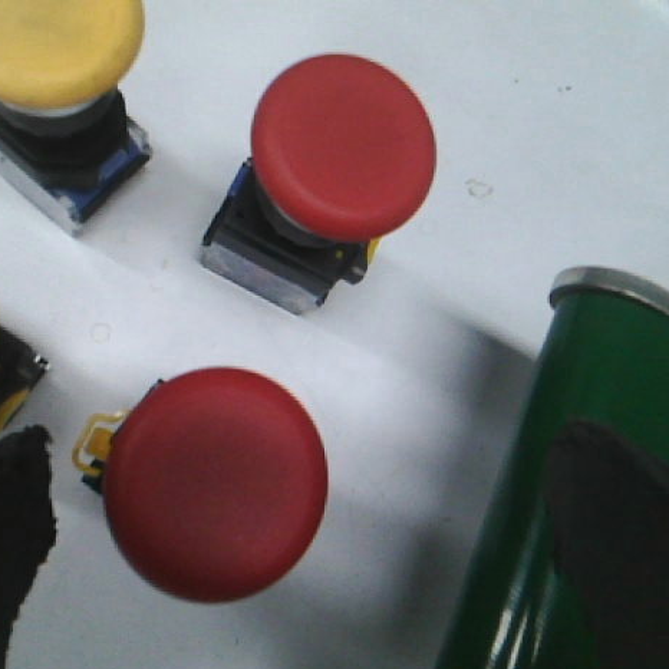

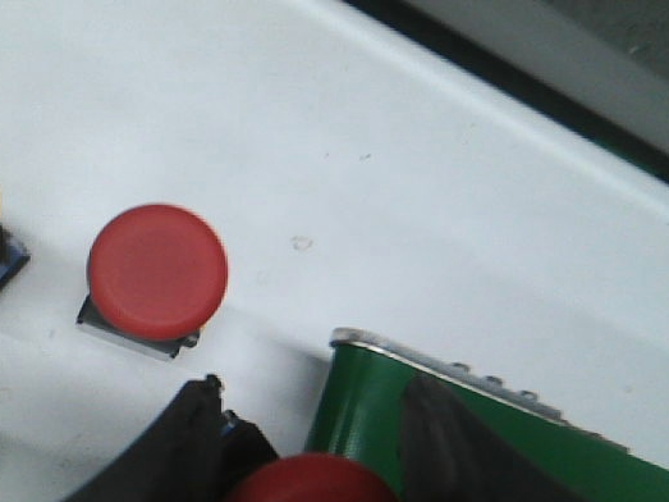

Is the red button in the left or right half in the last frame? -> left
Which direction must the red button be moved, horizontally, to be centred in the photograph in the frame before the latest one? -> right
